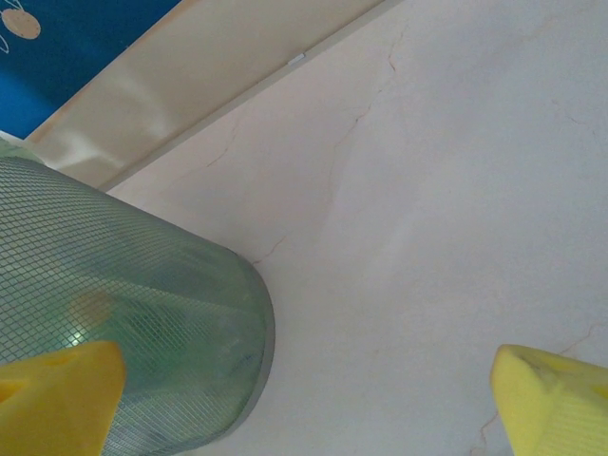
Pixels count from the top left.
What's the camera's distance to the surface at <446, 270>?
Options: 302 mm | 592 mm
-> 302 mm
What's the z-distance of the surface at <554, 213> from the camera?
Options: 44 mm | 81 mm | 273 mm | 148 mm
-> 273 mm
Tell me the distance from the viewpoint to the surface at <137, 318>.
Options: 244 mm | 113 mm
-> 244 mm
How much distance separates the camera from the surface at <233, 125>?
Options: 501 mm | 294 mm
-> 501 mm
Does the camera see the surface at <130, 405> at a greater distance than the surface at <200, 321>?
Options: Yes | No
-> No
distance from camera to the surface at <391, 419>?
Options: 753 mm | 468 mm | 181 mm | 291 mm
-> 291 mm
How far from the surface at <446, 270> is the surface at <137, 318>?
Options: 960 mm | 600 mm | 234 mm | 374 mm
-> 234 mm
how far between the surface at <200, 321> and the surface at <554, 213>
Options: 573 mm | 280 mm | 1175 mm
-> 280 mm
